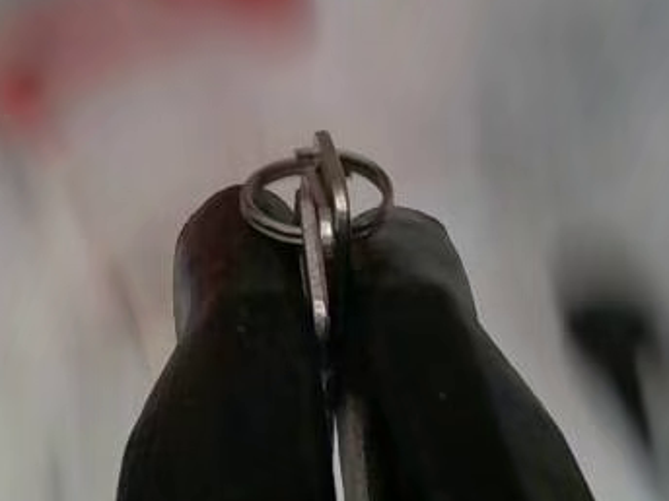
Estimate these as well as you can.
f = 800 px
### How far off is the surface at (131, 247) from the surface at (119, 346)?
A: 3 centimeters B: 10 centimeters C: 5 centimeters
B: 10 centimeters

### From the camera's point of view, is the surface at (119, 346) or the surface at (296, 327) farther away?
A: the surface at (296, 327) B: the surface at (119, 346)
B: the surface at (119, 346)

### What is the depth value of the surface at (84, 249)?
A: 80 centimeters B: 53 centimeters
A: 80 centimeters

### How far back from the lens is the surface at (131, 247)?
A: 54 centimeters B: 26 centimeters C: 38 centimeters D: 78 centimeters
D: 78 centimeters

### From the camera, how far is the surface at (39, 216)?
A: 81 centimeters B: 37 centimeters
A: 81 centimeters

